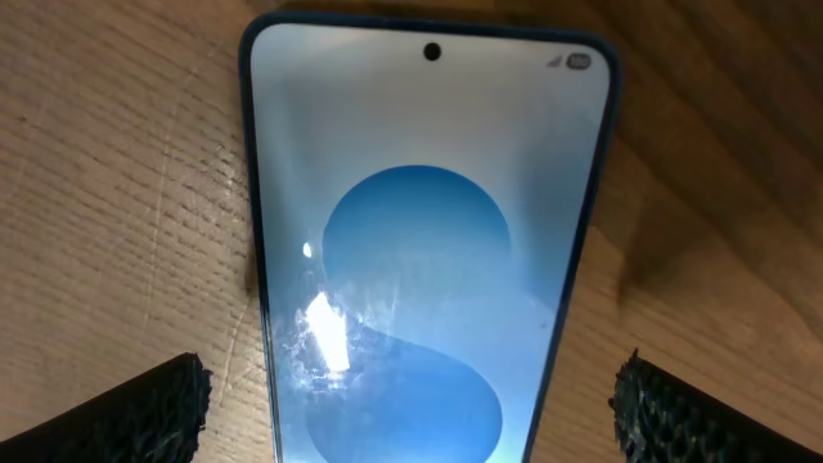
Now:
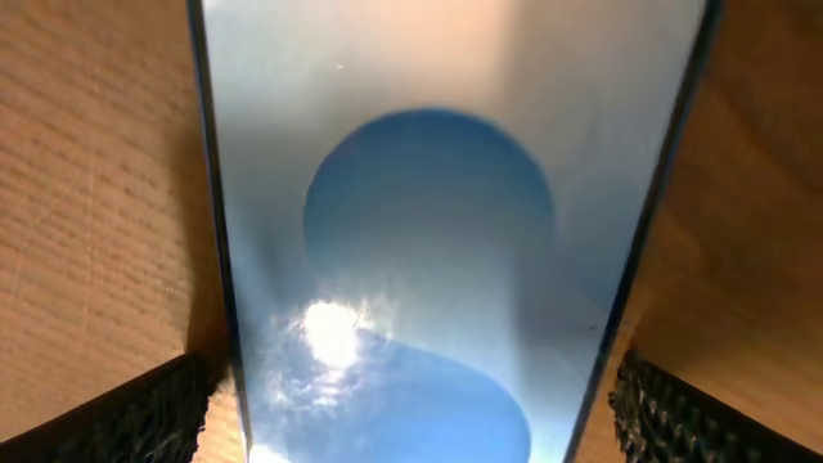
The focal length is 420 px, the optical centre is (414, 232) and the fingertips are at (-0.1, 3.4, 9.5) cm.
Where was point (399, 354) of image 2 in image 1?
[397, 346]
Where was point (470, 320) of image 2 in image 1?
[448, 320]
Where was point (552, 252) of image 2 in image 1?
[511, 269]
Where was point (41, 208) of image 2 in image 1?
[117, 237]
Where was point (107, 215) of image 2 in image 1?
[168, 242]
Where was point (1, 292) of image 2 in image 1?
[80, 302]
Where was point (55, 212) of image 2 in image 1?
[128, 240]
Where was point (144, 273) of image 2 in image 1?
[195, 286]
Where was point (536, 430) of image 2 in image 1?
[507, 412]
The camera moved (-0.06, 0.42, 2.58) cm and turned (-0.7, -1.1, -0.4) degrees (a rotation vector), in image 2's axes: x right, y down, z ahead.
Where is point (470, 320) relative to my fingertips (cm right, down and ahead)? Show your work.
In image 1: (448, 320)
Lens distortion: small
Without the rotation = (448, 320) rotated by (0.7, 1.1, 0.4) degrees = (455, 315)
Parallax in x = 455 - 470 = -15 px
Pixels from centre = 455 - 414 = 41 px
Depth = (focal length * move right - pixels from centre * move ahead) / parallax = (420 * (-0.06) - 41 * 2.58) / (-15) = (-25.2 - 105.78) / (-15) = -130.98 / (-15) = 8.7 cm
Right of the camera = (x - centre x) * depth / focal length = (470 - 414) * 8.7 / 420 = 1.2 cm
Down from the camera = (y - centre y) * depth / focal length = (320 - 232) * 8.7 / 420 = 1.8 cm
From the fingertips = (right, down, depth) - fingertips = (1.2, 1.8, 8.7) - (-0.1, 3.4, 9.5) = (1.3, -1.6, -0.8) cm
If I closed now, would that point be between the fingertips? maybe
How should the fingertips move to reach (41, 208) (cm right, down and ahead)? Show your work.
In image 1: (117, 237)
Lens distortion: small
Without the rotation = (117, 237) rotated by (0.7, 1.1, 0.4) degrees = (129, 230)
Parallax in x = 129 - 41 = 88 px
Pixels from centre = 129 - 414 = -285 px
Depth = (focal length * move right - pixels from centre * move ahead) / parallax = (420 * (-0.06) - (-285) * 2.58) / 88 = (-25.2 - (-735.3)) / 88 = 710.1 / 88 = 8.1 cm
Right of the camera = (x - centre x) * depth / focal length = (41 - 414) * 8.1 / 420 = -7.2 cm
Down from the camera = (y - centre y) * depth / focal length = (208 - 232) * 8.1 / 420 = -0.5 cm
From the fingertips = (right, down, depth) - fingertips = (-7.2, -0.5, 8.1) - (-0.1, 3.4, 9.5) = (-7.1, -3.9, -1.4) cm
If I closed now, would that point be between the fingertips? no
